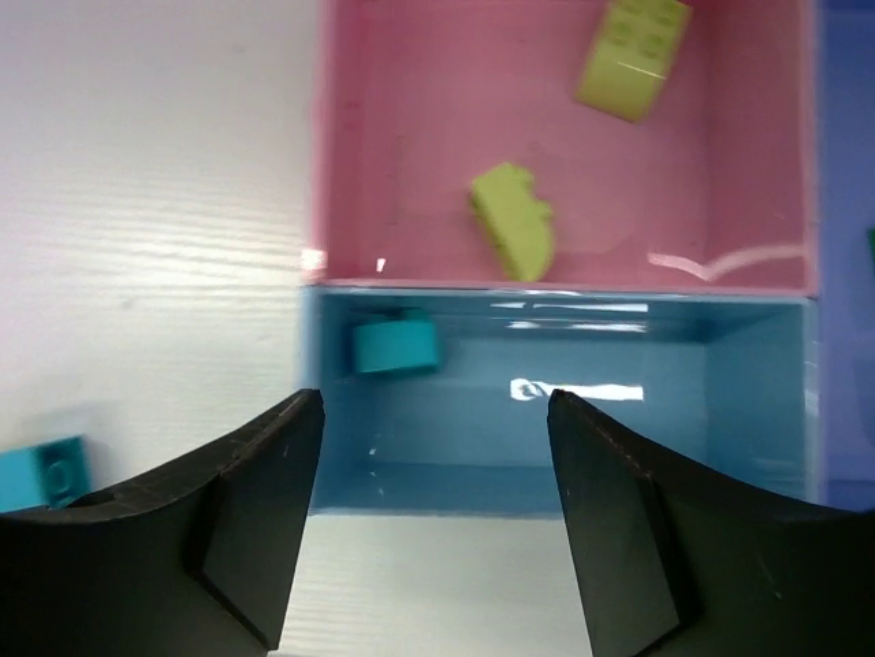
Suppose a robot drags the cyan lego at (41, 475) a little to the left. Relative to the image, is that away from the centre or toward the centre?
away from the centre

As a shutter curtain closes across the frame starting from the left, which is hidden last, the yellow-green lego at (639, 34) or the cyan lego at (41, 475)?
the yellow-green lego

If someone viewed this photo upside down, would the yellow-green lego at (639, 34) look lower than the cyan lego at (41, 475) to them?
yes

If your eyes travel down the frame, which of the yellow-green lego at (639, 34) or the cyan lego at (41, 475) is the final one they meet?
the cyan lego

